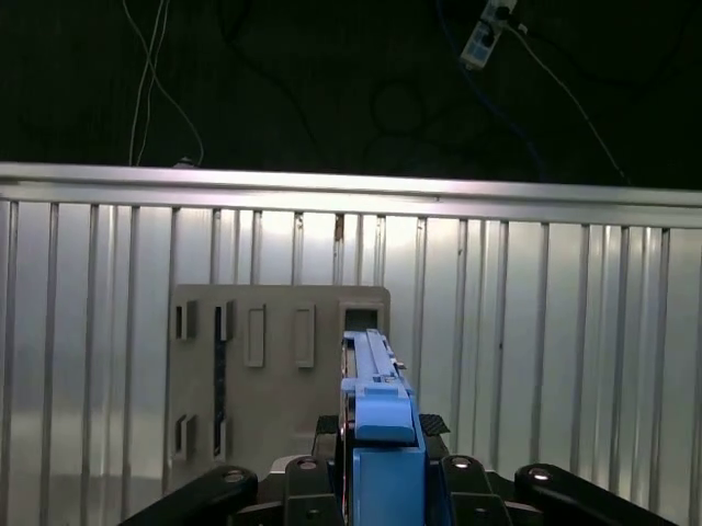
Ranking the surface at (x=221, y=292) and the surface at (x=140, y=70) by depth, the farther comes out as the surface at (x=140, y=70).
The surface at (x=249, y=493) sits eleven centimetres from the camera.
Between the surface at (x=604, y=77) and the surface at (x=150, y=384), the more distant from the lens is the surface at (x=604, y=77).
Along the camera's viewing axis, the surface at (x=607, y=486) is forty-one centimetres out.
The camera's distance to the surface at (x=155, y=91) comes out to one hundred twenty-four centimetres.
